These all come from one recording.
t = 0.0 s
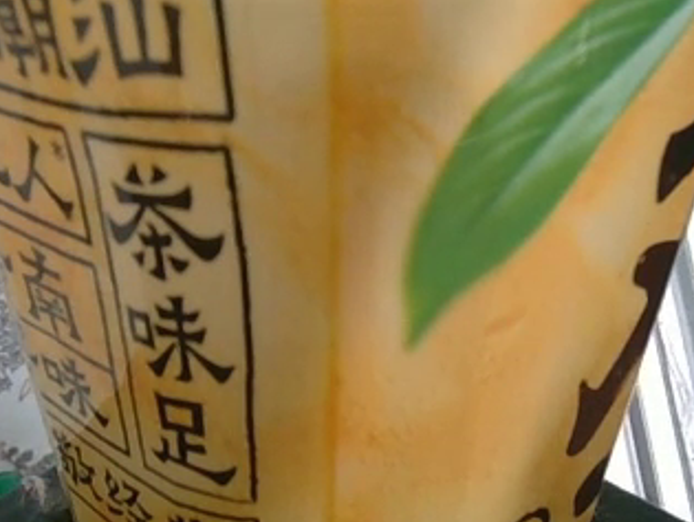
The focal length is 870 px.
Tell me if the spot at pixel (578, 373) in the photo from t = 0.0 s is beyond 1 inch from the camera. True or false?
True.
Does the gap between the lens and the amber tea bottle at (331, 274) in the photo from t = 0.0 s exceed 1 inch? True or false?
True.
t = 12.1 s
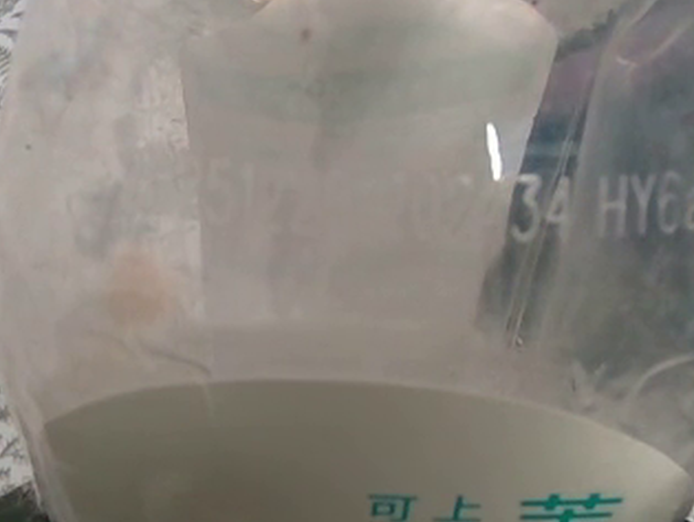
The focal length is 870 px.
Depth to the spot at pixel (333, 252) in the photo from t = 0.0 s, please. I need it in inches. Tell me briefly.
It's 2.2 inches away.
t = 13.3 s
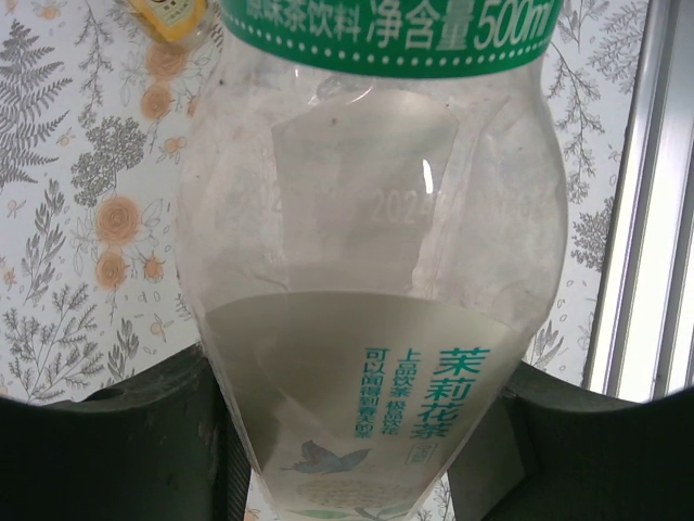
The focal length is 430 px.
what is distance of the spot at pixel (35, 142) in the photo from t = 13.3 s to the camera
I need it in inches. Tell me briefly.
Roughly 14.8 inches.
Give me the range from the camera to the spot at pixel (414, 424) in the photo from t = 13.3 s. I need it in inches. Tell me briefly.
About 3.1 inches.
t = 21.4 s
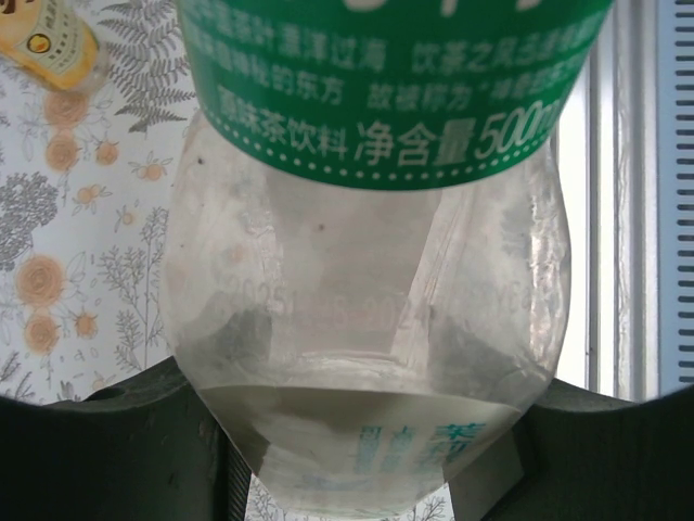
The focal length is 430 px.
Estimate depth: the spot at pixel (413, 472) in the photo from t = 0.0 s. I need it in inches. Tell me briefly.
2.5 inches.
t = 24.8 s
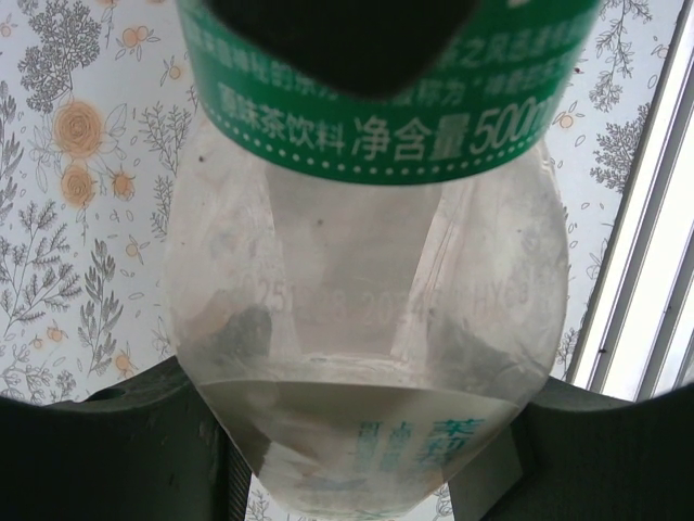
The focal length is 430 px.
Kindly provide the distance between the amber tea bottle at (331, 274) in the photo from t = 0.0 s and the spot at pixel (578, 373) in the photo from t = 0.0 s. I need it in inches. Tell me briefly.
Best guess: 0.9 inches.
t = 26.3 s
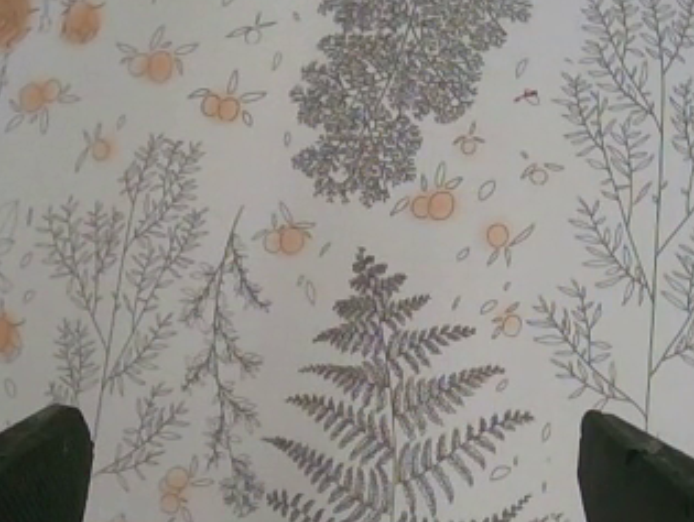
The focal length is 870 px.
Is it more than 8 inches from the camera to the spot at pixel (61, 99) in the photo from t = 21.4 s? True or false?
True.
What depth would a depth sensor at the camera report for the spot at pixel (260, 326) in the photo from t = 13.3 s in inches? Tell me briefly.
Roughly 2.7 inches.
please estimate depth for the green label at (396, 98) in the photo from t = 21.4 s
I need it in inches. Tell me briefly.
I'd estimate 2.1 inches.
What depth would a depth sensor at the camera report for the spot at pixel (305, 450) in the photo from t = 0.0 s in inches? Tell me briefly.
It's 2.5 inches away.
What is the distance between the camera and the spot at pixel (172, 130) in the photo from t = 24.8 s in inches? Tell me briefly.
Somewhere near 11.9 inches.
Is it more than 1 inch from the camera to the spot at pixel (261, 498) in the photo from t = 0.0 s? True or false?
True.
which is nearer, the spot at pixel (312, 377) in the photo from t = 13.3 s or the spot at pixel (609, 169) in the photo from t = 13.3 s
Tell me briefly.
the spot at pixel (312, 377) in the photo from t = 13.3 s
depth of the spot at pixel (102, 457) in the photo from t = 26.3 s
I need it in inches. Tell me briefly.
Somewhere near 13.7 inches.
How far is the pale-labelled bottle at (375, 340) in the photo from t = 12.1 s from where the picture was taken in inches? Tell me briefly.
Estimated at 2.3 inches.
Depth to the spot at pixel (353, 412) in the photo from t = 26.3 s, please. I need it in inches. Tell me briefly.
It's about 12.9 inches away.
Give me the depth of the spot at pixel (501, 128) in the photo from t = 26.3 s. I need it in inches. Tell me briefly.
Roughly 13.1 inches.
